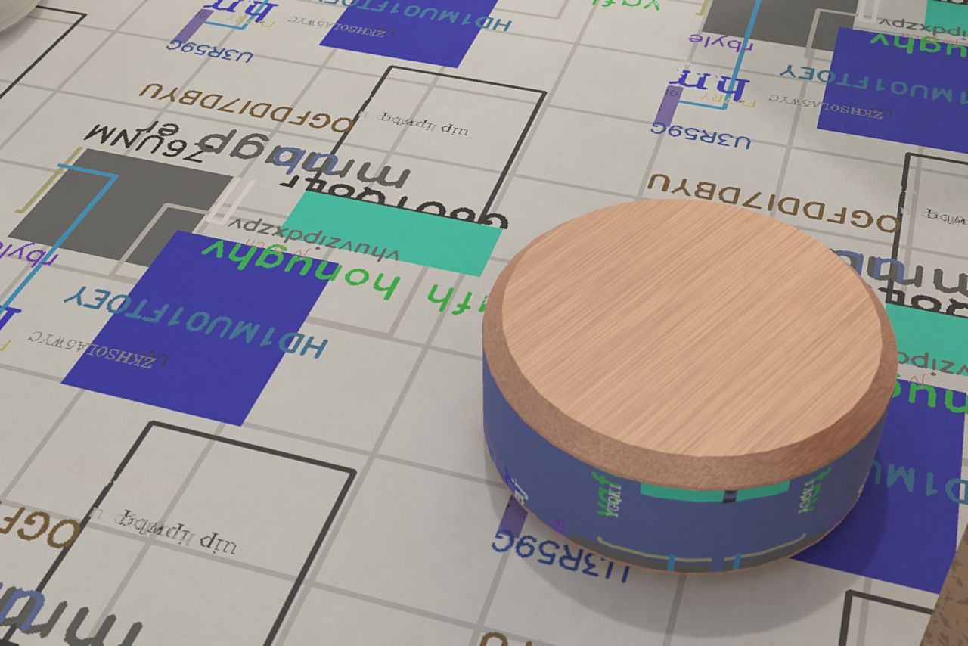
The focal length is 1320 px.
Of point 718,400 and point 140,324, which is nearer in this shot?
point 718,400

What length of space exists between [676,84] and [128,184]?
16.3 centimetres

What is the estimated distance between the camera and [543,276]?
27.8cm

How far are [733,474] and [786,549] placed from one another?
29mm

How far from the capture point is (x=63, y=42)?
414 mm

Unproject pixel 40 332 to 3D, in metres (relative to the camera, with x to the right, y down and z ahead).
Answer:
(-0.107, 0.002, 0.317)

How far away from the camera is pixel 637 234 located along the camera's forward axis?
28.8cm

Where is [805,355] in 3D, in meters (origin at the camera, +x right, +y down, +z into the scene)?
(0.064, 0.007, 0.261)

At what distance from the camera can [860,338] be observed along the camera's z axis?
0.264 meters

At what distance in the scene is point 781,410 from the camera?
0.820 ft

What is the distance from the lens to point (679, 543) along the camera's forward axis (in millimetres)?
253

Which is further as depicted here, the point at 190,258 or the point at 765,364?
the point at 190,258

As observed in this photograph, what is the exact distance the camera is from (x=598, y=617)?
258mm

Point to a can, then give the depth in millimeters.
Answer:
(684, 385), 255 millimeters

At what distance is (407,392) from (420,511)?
0.035 meters

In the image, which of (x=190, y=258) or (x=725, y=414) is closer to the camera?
(x=725, y=414)

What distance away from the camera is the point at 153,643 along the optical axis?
25.4cm
